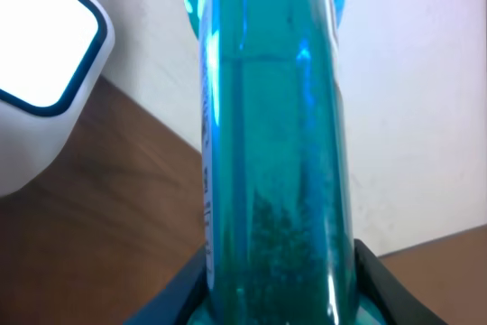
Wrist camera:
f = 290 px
Fingertips to the blue bottle at (280, 243): how far? Report lengths in cm.
Answer:
Measured at the fingertips, my distance to the blue bottle at (280, 243) is 3.8 cm.
